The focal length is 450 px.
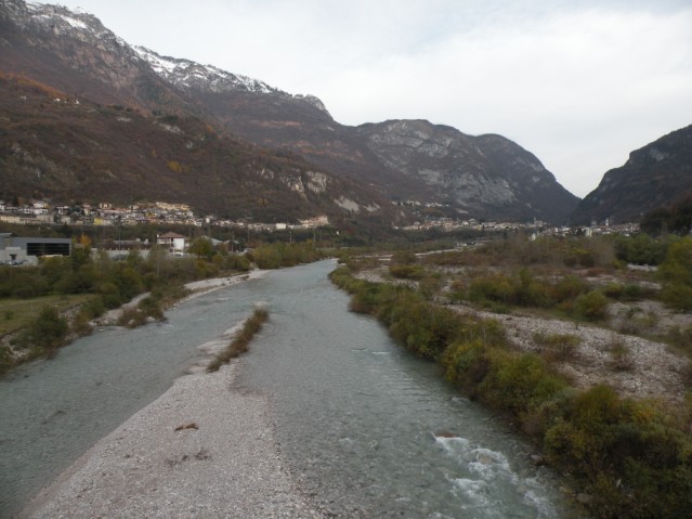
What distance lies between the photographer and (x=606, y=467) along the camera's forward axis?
879 centimetres

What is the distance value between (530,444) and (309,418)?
19.0ft

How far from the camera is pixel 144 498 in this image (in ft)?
28.7

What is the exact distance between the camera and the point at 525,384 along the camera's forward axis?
12454mm

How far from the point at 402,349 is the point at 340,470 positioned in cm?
1183

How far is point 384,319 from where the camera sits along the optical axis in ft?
91.8

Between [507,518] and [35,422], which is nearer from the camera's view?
[507,518]

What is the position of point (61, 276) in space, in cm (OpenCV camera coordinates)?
(-2442, 150, 3903)

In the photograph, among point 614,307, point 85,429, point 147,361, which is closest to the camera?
point 85,429

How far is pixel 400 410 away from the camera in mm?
13434

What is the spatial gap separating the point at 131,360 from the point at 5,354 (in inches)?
193

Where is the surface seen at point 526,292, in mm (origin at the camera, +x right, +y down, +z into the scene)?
(12544, 2263, 31514)

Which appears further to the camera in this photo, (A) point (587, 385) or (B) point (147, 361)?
(B) point (147, 361)

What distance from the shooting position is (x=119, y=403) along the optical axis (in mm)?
14406

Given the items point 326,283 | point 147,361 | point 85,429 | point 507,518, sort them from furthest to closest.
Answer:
point 326,283 > point 147,361 > point 85,429 > point 507,518

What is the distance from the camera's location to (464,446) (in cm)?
1088

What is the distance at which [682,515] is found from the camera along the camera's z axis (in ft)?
23.6

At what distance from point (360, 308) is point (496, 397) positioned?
1972cm

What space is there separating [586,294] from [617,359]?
49.3 feet

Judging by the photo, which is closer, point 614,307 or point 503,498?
point 503,498

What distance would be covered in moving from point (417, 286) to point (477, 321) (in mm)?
16925

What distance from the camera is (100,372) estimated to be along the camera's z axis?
58.6 ft

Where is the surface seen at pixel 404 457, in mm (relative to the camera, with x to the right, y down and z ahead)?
(1337, 4532, 10387)
